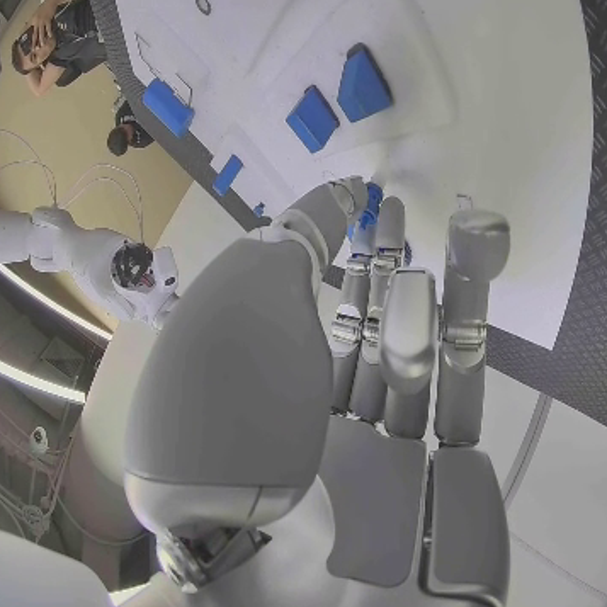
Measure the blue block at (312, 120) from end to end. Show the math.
Real span ≈ 2.0 cm
Endpoints: (299, 102), (327, 139)
Span in the image = sqrt((327 - 299)^2 + (139 - 102)^2) = 46 px
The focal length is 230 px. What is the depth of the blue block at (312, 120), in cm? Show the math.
Depth = focal length * real span / span in the image = 230 * 2.0 / 46 = 10.0 cm
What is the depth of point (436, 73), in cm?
6.3
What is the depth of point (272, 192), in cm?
24.8
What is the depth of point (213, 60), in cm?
13.1
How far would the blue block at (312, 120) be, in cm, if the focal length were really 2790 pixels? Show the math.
Depth = focal length * real span / span in the image = 2790 * 2.0 / 46 = 121.3 cm
